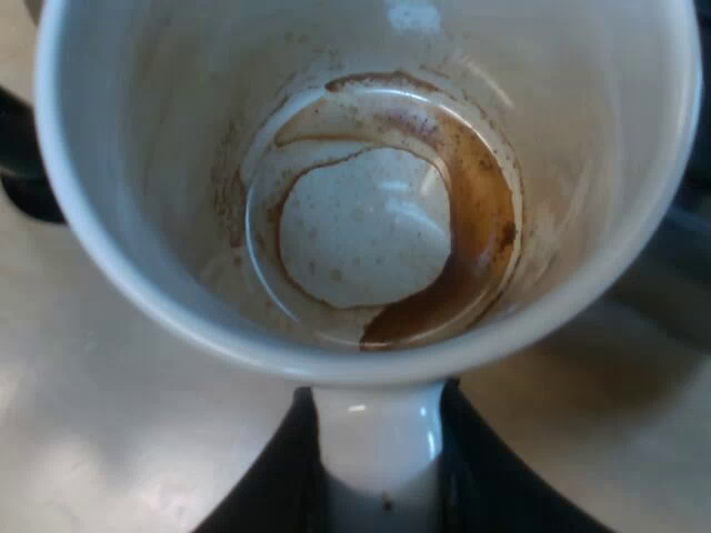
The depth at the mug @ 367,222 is 15.8 centimetres.
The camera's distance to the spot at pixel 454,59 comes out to 14.0 centimetres.
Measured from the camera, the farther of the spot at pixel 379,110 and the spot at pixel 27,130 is the spot at pixel 27,130.
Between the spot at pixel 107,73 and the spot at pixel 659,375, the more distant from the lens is the spot at pixel 659,375.
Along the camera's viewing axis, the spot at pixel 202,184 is 13.4 centimetres out.
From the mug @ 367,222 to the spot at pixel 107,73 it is 7.2 centimetres.
